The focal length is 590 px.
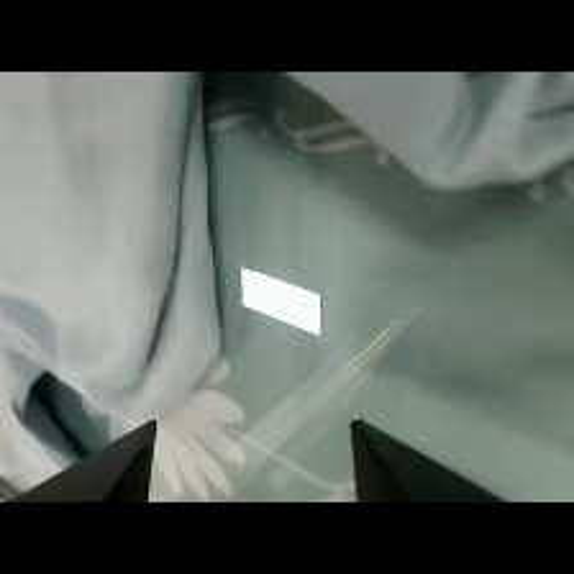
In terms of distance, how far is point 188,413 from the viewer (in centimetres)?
24.3

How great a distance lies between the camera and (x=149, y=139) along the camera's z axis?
0.570ft

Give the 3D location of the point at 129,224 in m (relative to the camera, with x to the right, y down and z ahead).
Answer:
(-0.039, -0.032, 0.194)

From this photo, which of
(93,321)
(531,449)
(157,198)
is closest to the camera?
(531,449)

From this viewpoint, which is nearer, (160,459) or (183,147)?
(183,147)

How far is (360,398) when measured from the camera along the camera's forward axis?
0.177 m

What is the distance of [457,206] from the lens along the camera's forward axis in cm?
13.1

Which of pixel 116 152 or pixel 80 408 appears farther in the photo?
pixel 80 408

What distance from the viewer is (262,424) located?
8.43 inches

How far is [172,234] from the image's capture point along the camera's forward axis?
7.55 inches

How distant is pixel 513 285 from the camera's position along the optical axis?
5.13 inches

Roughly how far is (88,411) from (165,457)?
5.8cm

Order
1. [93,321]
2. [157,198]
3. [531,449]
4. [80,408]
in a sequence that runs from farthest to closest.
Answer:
1. [80,408]
2. [93,321]
3. [157,198]
4. [531,449]

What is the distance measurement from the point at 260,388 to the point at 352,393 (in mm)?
39

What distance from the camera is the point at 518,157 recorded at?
11.9 cm

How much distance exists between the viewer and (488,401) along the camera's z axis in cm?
14.7

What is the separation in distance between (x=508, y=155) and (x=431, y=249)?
0.028 meters

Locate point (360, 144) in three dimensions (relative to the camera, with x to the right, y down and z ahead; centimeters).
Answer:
(2.6, -4.2, 14.0)

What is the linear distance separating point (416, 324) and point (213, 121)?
0.079 metres

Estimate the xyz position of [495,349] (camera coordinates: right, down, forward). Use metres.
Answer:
(0.059, 0.007, 0.140)

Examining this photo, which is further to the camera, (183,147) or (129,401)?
(129,401)

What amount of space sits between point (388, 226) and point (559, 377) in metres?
0.052

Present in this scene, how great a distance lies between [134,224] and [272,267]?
2.00 inches
